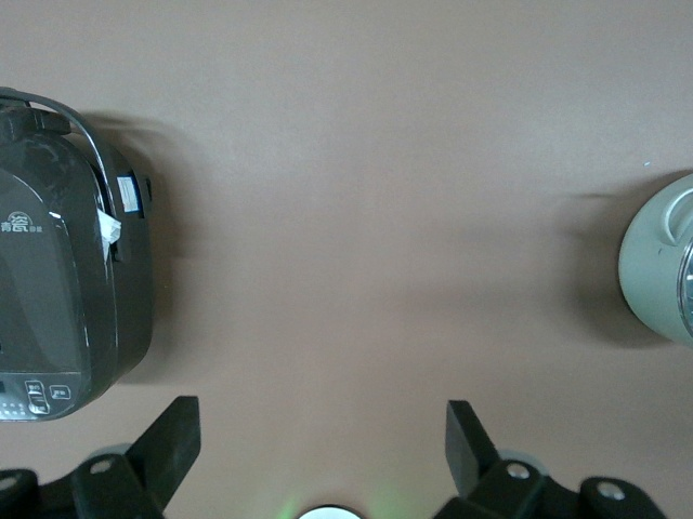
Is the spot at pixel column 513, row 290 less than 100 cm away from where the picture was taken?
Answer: yes
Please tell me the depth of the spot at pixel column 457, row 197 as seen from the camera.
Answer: The depth is 60.6 cm.
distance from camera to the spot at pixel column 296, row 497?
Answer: The depth is 71.0 cm.
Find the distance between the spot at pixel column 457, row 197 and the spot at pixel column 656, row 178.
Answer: Approximately 28.3 cm.
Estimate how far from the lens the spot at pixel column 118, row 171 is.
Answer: The camera is 51.1 cm from the spot at pixel column 118, row 171.
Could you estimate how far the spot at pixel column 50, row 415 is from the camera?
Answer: Its depth is about 49.4 cm.
